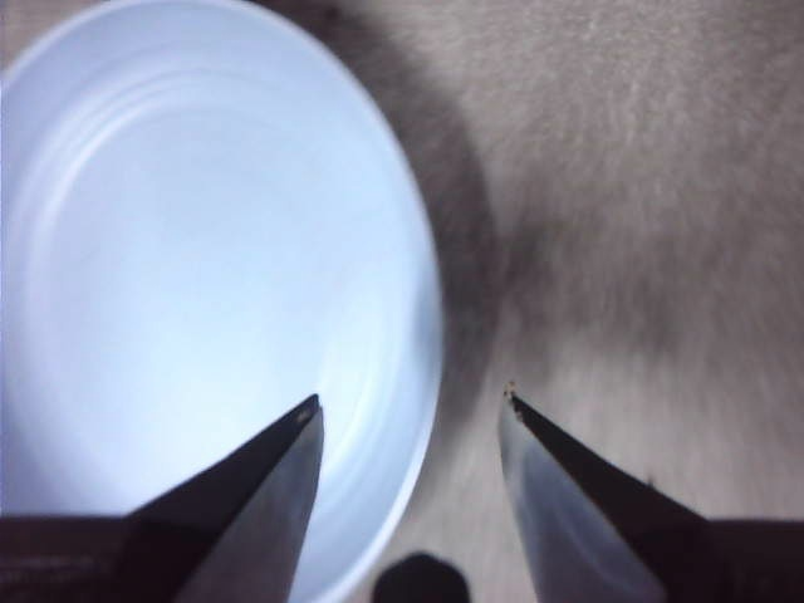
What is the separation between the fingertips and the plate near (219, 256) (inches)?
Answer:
4.1 in
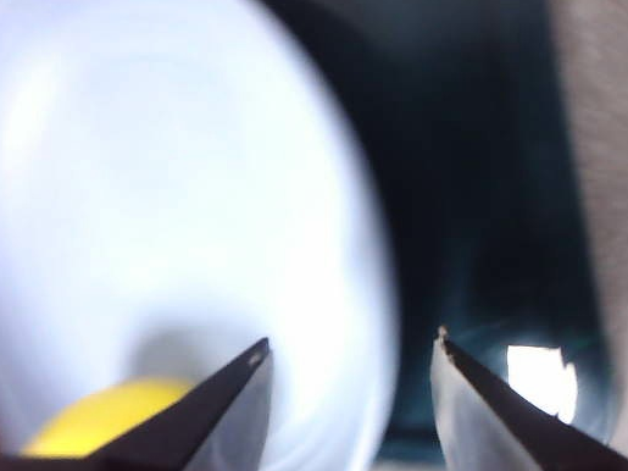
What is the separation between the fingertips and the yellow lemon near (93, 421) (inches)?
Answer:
3.4 in
